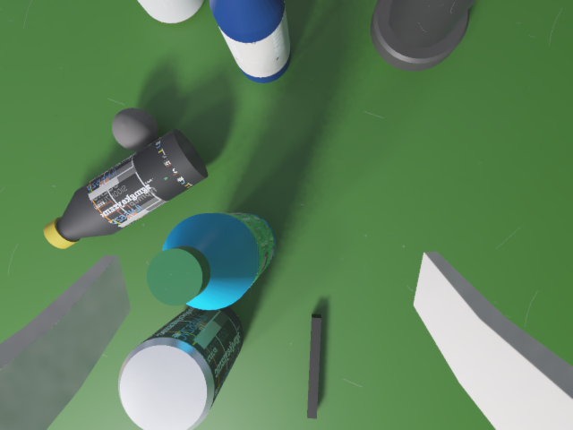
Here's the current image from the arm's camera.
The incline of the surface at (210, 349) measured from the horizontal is 90°.
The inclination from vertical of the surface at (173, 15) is 0°.
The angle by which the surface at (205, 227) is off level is 60°.
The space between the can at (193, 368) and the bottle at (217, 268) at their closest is 3 centimeters.
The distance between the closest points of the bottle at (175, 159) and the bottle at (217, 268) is 4 centimeters.
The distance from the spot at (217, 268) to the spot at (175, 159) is 14 centimeters.
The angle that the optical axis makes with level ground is 85°.
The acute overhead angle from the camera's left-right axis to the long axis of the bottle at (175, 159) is 30°.
